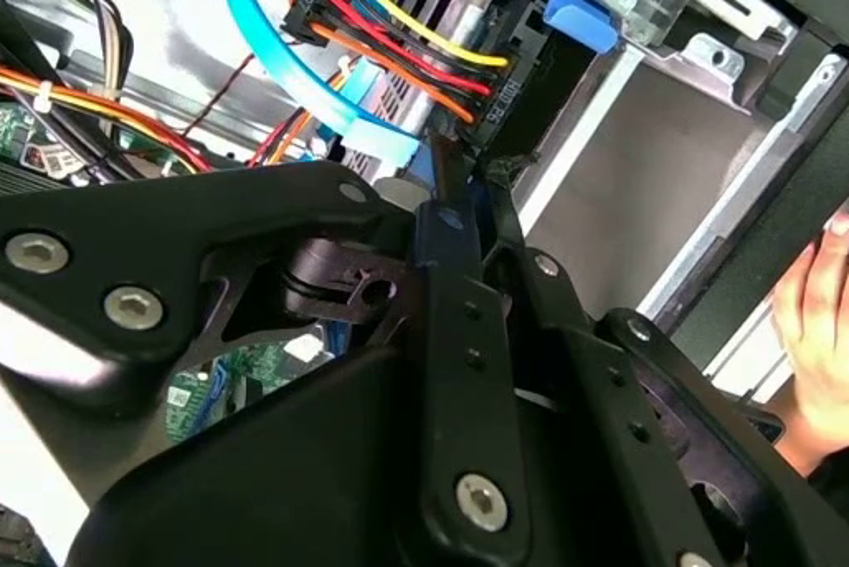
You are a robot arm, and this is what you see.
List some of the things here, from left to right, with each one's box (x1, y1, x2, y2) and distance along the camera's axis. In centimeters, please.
green circuit board: [165, 372, 211, 443]; 35.3 cm
green circuit board: [221, 342, 322, 395]; 35.0 cm

